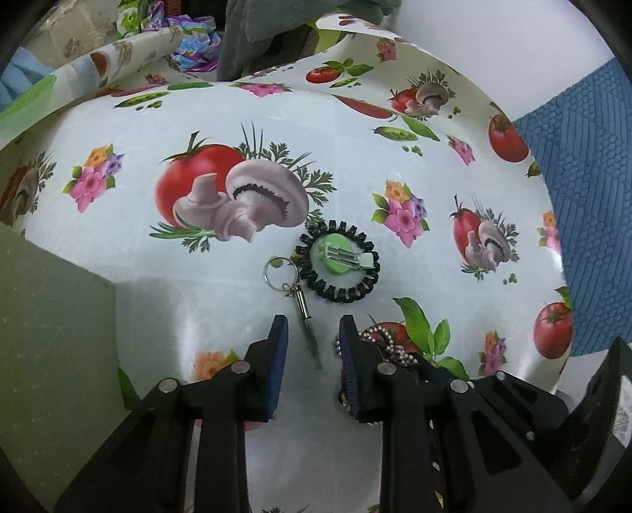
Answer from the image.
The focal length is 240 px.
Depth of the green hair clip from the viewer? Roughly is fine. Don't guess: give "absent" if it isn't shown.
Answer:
roughly 14 cm
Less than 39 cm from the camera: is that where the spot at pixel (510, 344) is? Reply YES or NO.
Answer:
YES
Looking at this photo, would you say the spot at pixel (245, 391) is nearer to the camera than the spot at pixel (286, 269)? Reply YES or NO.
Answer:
YES
